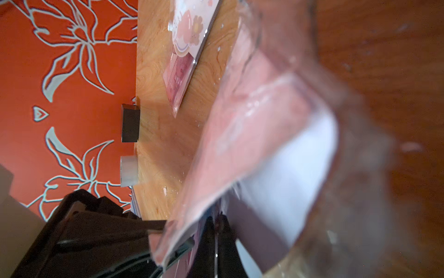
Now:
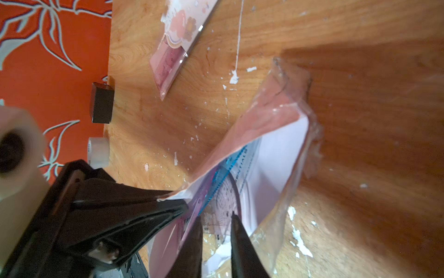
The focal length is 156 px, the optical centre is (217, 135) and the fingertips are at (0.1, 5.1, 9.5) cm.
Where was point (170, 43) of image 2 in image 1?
[178, 52]
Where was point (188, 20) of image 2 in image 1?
[193, 20]
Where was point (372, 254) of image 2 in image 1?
out of view
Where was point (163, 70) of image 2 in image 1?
[174, 83]
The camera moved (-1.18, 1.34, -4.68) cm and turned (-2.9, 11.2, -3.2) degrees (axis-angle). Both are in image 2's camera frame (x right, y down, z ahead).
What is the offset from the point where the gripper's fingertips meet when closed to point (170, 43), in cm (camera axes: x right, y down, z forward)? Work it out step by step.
Match in image 1: (178, 52)
Lens distortion: small
With the camera's turn undone = (178, 52) rotated by (2.9, -11.2, 3.2) degrees = (147, 32)
Parallax in x = 147 - 170 = -23 px
Pixels from centre = 147 - 217 = -70 px
Depth = (focal length × move right - pixels from centre × move ahead) / parallax = (156 × (-1.18) - (-70) × (-4.68)) / (-23) = (-184.08 - 327.6) / (-23) = -511.68 / (-23) = 22.2 cm
Right of the camera ≈ -6.7 cm
Down from the camera ≈ -12.2 cm
Offset = (right, down, depth) - fingertips = (-6.7, -12.2, 22.2) - (0.1, 5.1, 9.5) = (-6.8, -17.3, 12.7) cm
Between the fingers? no
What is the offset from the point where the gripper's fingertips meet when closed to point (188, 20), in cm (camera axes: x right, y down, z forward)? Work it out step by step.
Match in image 1: (193, 20)
Lens distortion: small
With the camera's turn undone = (193, 20) rotated by (2.9, -11.2, 3.2) degrees = (166, -1)
Parallax in x = 166 - 188 = -22 px
Pixels from centre = 166 - 217 = -51 px
Depth = (focal length × move right - pixels from centre × move ahead) / parallax = (156 × (-1.18) - (-51) × (-4.68)) / (-22) = (-184.08 - 238.68) / (-22) = -422.76 / (-22) = 19.2 cm
Right of the camera ≈ -3.6 cm
Down from the camera ≈ -13.2 cm
Offset = (right, down, depth) - fingertips = (-3.6, -13.2, 19.2) - (0.1, 5.1, 9.5) = (-3.7, -18.3, 9.7) cm
Between the fingers? no
